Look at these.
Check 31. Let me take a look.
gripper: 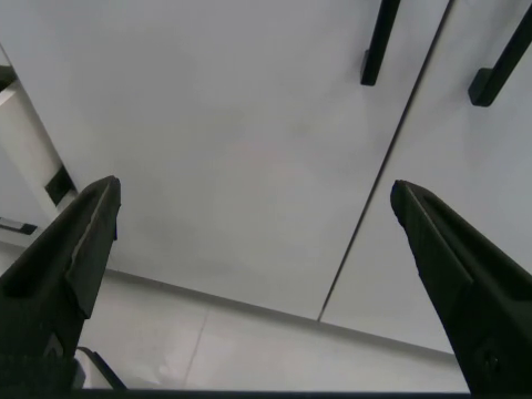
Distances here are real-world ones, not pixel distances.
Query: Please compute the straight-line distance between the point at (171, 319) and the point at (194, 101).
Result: around 18.9 inches
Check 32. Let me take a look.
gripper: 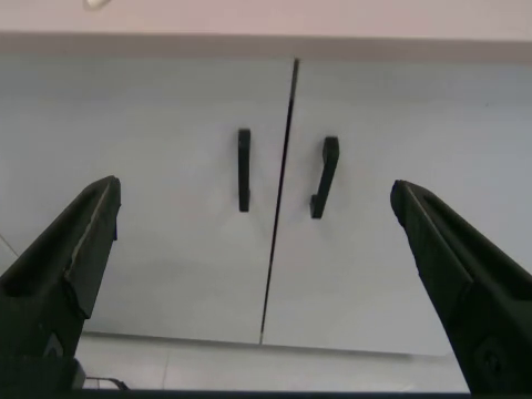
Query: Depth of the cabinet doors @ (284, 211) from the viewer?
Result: around 16.0 inches
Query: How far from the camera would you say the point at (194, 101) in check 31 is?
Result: around 12.9 inches
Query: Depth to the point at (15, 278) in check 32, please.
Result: around 2.9 inches
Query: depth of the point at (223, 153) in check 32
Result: around 13.6 inches
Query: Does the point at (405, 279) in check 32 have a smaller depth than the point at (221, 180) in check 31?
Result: no
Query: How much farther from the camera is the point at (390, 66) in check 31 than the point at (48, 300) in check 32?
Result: 7.8 inches
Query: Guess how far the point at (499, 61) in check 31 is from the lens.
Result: around 9.3 inches
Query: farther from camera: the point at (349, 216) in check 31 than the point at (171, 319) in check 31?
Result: no
